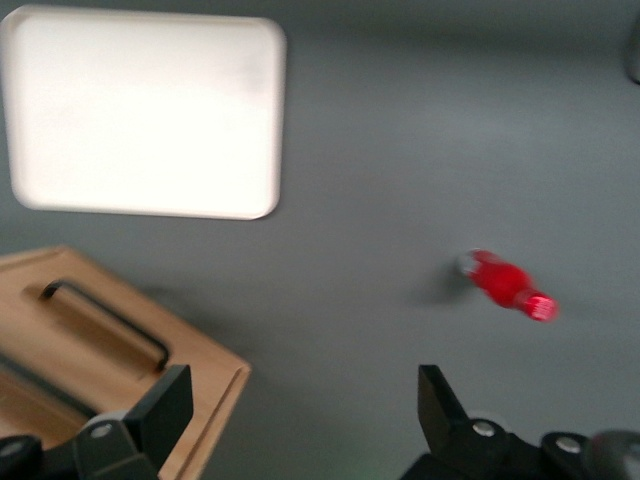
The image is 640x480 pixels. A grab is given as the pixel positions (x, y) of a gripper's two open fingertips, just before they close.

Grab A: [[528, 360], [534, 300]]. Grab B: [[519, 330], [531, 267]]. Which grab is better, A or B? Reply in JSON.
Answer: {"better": "B", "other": "finger_hits_object"}

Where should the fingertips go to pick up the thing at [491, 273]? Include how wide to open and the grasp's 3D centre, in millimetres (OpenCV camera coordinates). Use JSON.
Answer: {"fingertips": [[499, 319], [550, 275]], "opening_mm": 70, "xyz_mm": [216, 62, 414]}

